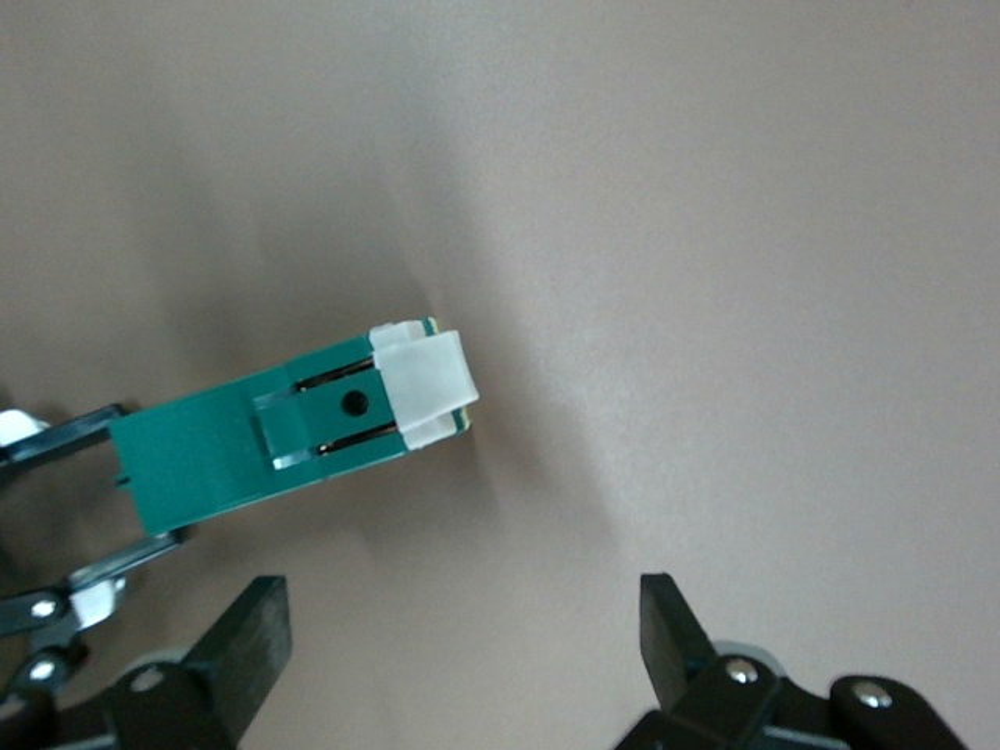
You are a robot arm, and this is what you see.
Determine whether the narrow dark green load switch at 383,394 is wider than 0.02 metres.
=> yes
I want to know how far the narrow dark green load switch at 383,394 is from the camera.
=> 19.4 centimetres
